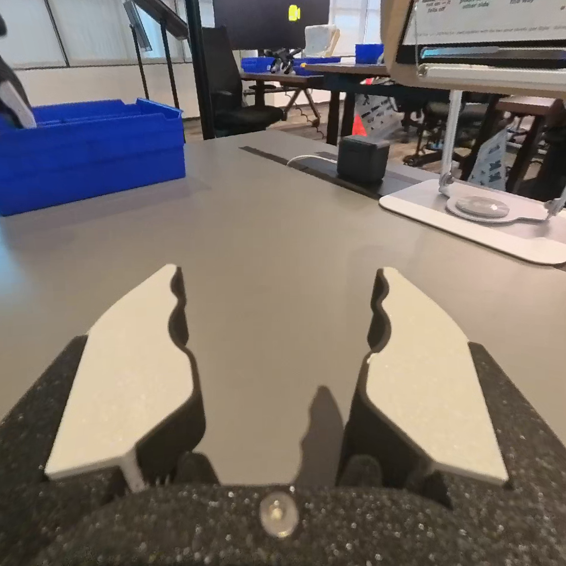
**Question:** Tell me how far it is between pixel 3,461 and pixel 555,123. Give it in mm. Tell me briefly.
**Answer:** The distance of pixel 3,461 from pixel 555,123 is about 1438 millimeters.

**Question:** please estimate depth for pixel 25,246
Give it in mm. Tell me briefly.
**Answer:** Measured from the camera, pixel 25,246 is 371 millimeters away.

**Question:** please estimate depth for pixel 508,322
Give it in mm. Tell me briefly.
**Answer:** Measured from the camera, pixel 508,322 is 262 millimeters away.

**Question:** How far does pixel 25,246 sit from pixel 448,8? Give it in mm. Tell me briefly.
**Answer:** The distance of pixel 448,8 from pixel 25,246 is about 533 millimeters.

